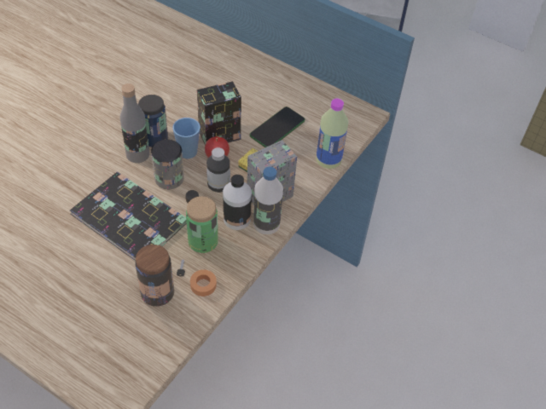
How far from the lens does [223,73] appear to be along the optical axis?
83.00 inches

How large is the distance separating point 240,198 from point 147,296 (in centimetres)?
30.3

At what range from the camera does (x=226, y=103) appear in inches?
71.93

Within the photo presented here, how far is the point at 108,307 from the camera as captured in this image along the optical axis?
162.2cm

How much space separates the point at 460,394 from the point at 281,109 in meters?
1.09

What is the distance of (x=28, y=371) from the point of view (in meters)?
1.52

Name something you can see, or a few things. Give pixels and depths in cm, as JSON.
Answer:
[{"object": "bottle", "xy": [332, 135], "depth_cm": 180.7}]

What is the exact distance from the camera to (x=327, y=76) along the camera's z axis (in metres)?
2.08

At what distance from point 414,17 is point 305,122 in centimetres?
177.7

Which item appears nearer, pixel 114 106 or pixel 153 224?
pixel 153 224

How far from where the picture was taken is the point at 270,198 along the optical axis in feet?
5.44

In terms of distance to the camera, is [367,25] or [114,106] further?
[114,106]

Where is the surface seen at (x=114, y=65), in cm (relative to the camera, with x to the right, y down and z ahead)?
(-45.2, -39.8, 211.1)

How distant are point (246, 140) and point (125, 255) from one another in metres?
0.46

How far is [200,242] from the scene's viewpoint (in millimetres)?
1681

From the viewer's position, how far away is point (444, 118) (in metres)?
3.12

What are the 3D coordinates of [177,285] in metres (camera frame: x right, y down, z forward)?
(-0.214, 0.182, 1.664)

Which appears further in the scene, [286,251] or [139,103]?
[286,251]
